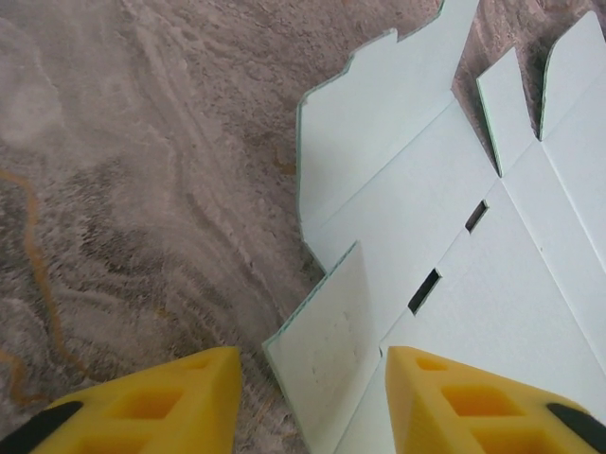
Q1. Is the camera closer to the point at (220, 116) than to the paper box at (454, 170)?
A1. yes

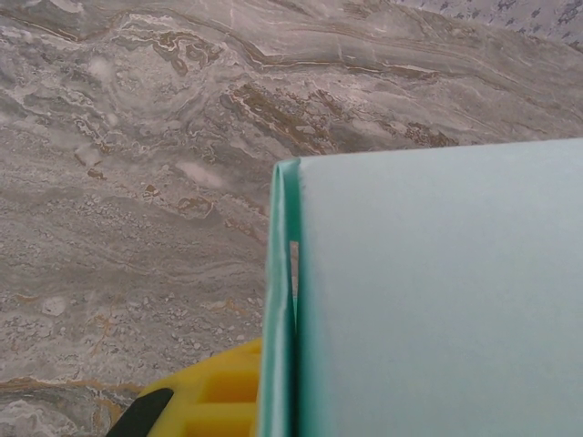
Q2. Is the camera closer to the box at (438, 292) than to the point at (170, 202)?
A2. yes

